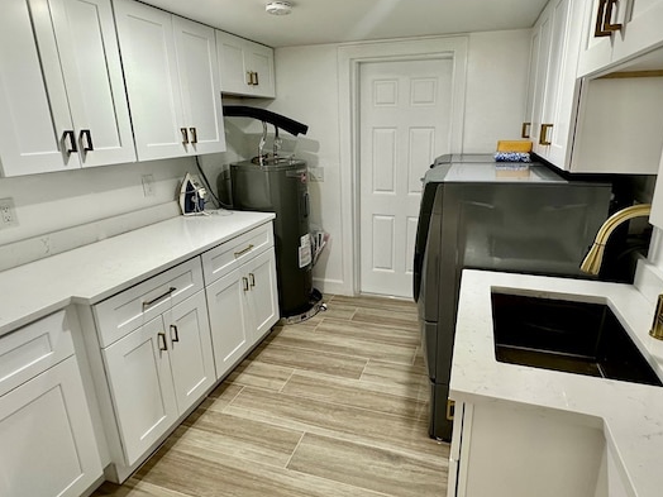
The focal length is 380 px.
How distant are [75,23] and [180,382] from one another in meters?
1.70

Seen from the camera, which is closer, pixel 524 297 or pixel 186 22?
pixel 524 297

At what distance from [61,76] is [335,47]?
194 centimetres

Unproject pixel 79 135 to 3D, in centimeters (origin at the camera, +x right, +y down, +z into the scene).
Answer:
(-111, -50, 173)

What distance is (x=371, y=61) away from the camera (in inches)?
115

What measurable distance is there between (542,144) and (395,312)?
71.4 inches

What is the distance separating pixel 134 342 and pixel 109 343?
0.40 ft

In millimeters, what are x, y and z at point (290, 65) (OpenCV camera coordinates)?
(-332, -1521, 3090)

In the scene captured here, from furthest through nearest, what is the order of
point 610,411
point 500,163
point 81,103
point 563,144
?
point 500,163, point 81,103, point 563,144, point 610,411

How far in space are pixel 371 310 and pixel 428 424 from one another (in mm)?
1322

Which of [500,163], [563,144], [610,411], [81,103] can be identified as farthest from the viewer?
[500,163]

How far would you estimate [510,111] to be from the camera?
262cm

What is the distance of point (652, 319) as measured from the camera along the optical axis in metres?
1.13

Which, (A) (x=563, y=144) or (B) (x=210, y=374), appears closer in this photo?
(A) (x=563, y=144)

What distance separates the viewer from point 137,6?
191cm

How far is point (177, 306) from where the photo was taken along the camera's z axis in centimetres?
190

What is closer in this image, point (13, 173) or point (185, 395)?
point (13, 173)

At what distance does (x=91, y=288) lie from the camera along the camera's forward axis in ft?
4.97

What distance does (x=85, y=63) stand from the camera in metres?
1.72

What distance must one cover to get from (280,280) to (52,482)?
5.64 feet

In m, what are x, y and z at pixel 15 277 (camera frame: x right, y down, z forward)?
(-1.31, 0.12, 1.67)

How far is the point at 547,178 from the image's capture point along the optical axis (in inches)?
60.0

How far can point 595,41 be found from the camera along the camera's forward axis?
1.12 meters
